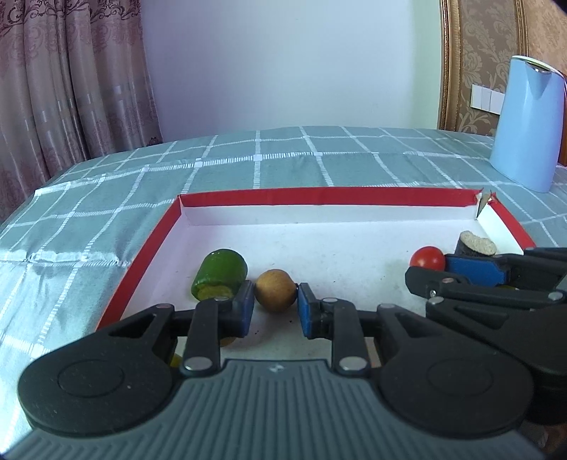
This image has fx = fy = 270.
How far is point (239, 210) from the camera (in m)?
0.244
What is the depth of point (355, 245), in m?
0.215
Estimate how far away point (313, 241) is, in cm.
22.2
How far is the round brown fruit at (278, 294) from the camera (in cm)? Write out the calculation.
Actual span ≈ 2.5 cm
Edge pixels: (262, 273), (288, 307)
Span in the image = sqrt((288 - 262)^2 + (307 - 273)^2) = 43 px
Depth = focal length * actual span / span in the image = 270 * 2.5 / 43 = 15.7 cm
